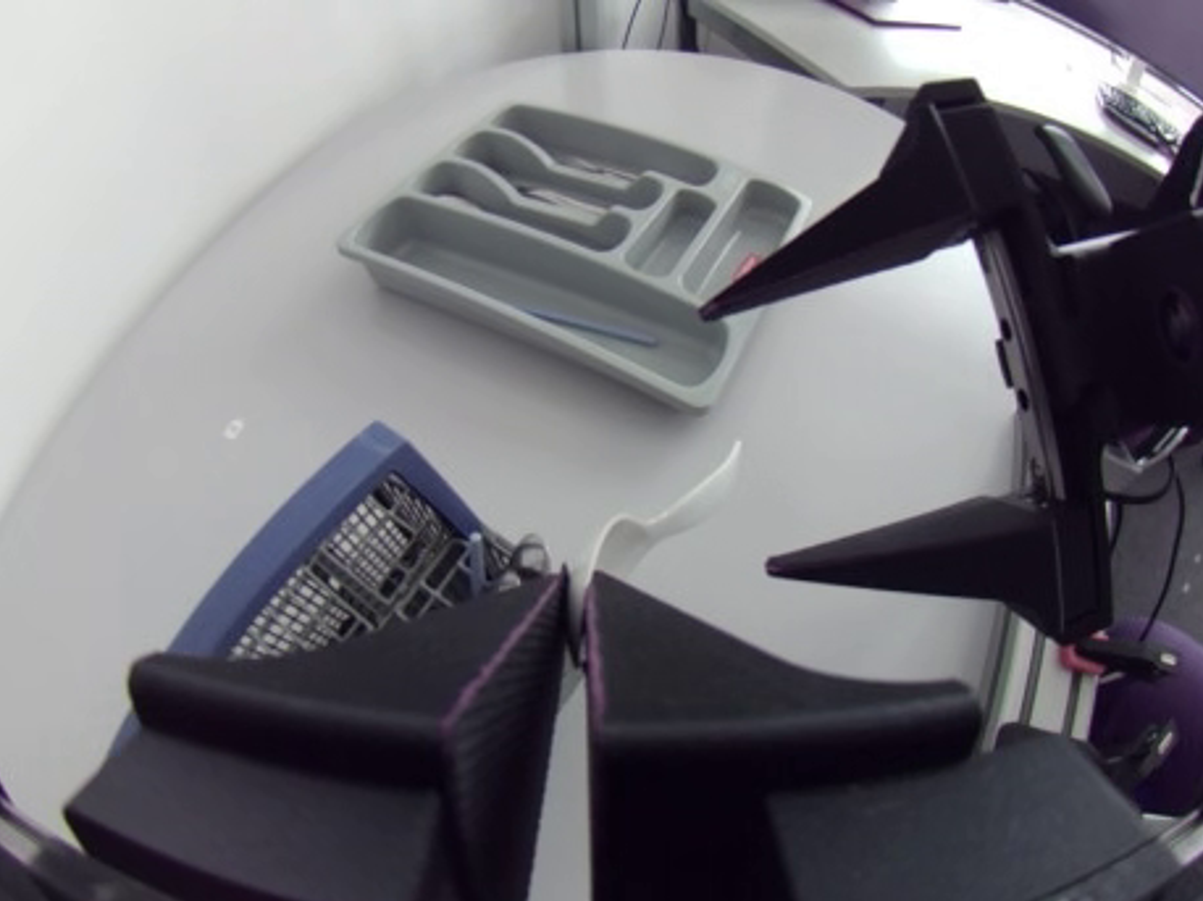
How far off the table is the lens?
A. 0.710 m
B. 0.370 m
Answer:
B. 0.370 m
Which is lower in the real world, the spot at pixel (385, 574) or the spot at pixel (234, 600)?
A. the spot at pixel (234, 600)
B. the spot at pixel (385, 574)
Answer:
B. the spot at pixel (385, 574)
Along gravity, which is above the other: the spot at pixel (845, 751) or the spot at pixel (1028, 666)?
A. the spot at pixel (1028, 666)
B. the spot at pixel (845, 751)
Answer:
B. the spot at pixel (845, 751)
